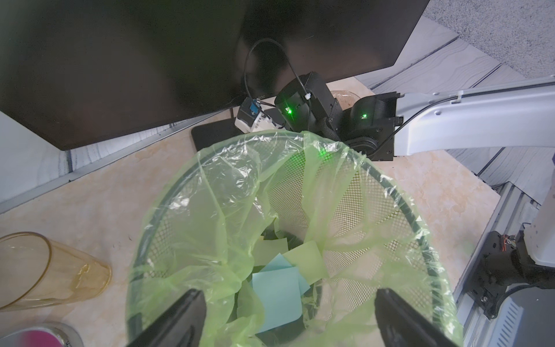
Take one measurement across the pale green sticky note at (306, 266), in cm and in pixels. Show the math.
Real span ≈ 6.4 cm
Endpoints: (298, 246), (313, 282)
Span in the image = sqrt((313 - 298)^2 + (282 - 246)^2) = 39 px
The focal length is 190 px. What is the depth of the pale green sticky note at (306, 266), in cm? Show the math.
Distance from the camera = focal length * real span / span in the image = 190 * 6.4 / 39 = 31.2 cm
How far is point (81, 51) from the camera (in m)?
0.191
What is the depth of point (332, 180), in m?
0.213
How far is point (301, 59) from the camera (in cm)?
31.0
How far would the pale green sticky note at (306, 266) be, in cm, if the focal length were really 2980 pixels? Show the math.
Distance from the camera = focal length * real span / span in the image = 2980 * 6.4 / 39 = 489.0 cm
